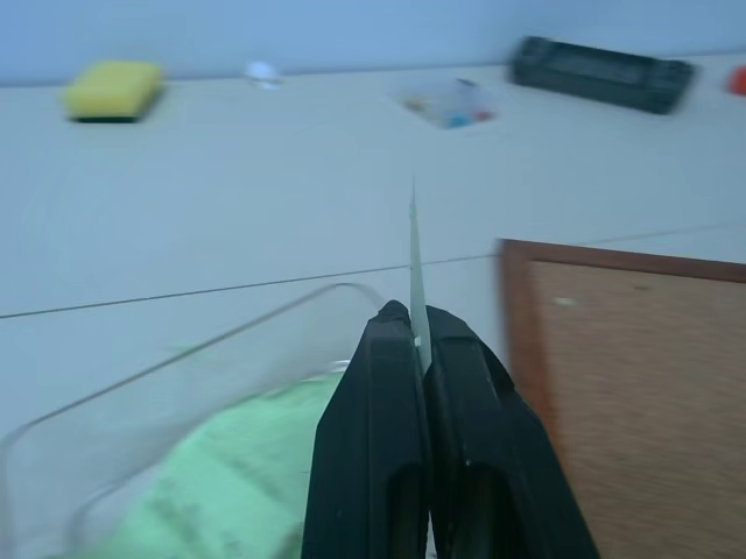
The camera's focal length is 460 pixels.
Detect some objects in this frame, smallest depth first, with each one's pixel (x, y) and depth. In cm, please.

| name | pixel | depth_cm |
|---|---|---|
| cork board | [633, 367] | 24.1 |
| clear bag of pushpins | [452, 103] | 51.2 |
| small white object | [262, 75] | 53.0 |

